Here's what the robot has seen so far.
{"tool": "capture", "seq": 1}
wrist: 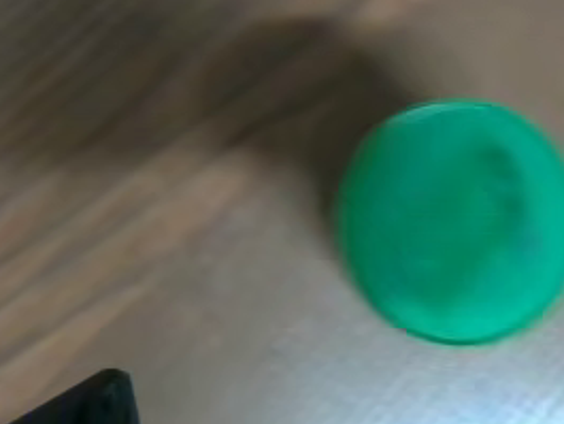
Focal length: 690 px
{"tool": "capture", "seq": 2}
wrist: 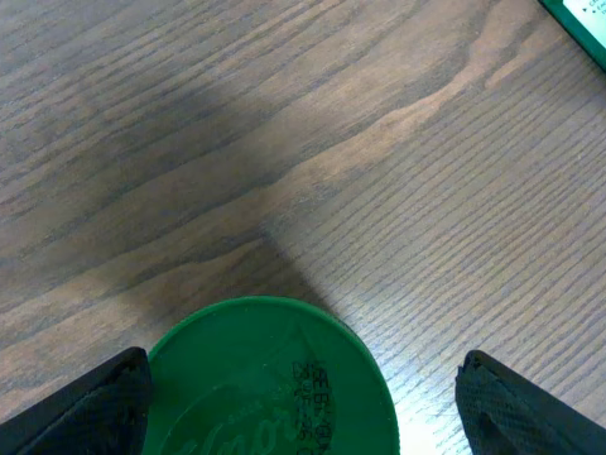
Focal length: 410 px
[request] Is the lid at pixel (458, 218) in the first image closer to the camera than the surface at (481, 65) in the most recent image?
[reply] yes
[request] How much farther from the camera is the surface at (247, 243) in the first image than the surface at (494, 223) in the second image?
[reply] 2.5 inches
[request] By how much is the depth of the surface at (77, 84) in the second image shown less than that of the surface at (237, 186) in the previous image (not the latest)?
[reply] 3.1 inches
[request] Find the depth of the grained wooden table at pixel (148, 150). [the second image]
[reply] 7.3 inches
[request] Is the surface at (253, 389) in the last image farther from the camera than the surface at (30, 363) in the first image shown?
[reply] no
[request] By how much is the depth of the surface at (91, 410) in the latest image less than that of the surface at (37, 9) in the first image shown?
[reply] 7.9 inches
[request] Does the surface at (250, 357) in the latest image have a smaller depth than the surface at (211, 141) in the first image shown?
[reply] yes
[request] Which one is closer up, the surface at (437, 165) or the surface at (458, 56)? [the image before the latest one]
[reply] the surface at (437, 165)
